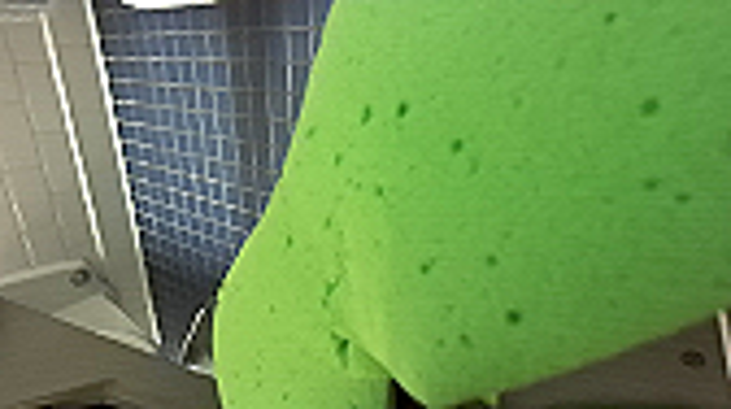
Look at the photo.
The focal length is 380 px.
point (67, 89) z-depth (mm):
890
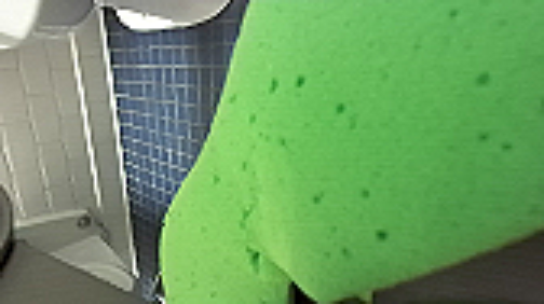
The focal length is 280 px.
point (30, 111) z-depth (mm):
852
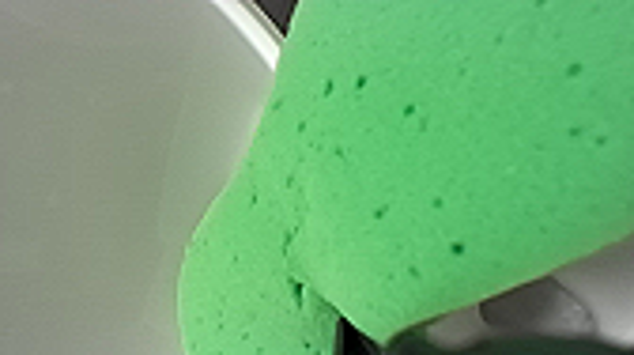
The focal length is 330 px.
point (243, 35) z-depth (mm):
201
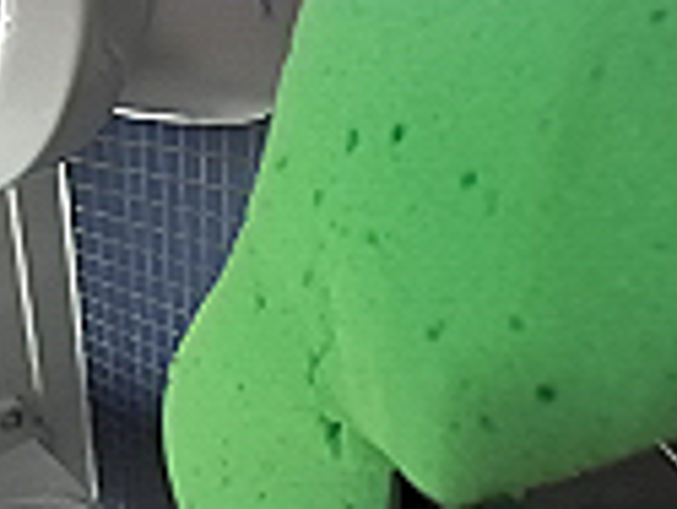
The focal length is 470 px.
the blue tiled floor at (165, 235) z-depth (mm):
883
